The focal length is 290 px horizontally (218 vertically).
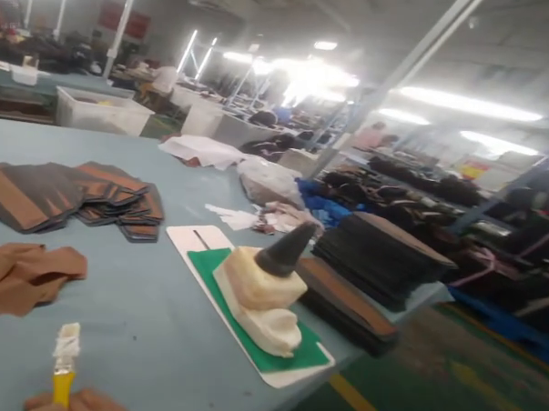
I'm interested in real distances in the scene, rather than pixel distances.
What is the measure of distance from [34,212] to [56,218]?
0.046m

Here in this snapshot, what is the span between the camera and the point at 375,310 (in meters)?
0.698

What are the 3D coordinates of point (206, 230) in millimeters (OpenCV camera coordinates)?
(-172, 90, 752)

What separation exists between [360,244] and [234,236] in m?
0.313

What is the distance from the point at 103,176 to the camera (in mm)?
622

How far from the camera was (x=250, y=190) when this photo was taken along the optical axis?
3.562ft

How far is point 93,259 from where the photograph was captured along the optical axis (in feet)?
1.573

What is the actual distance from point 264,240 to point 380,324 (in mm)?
325

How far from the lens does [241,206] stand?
1.022 meters

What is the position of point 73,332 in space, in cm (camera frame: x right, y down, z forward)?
(-22.2, 19.7, 29.7)

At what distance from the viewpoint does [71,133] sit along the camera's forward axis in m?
0.890

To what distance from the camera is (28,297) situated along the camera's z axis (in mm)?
341

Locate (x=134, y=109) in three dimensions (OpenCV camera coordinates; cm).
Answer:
(-109.7, -104.6, 207.0)

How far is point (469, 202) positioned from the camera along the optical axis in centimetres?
387.4

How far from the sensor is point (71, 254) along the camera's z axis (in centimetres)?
44.9

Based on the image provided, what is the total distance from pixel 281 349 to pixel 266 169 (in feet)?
2.575

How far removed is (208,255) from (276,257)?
17.9cm
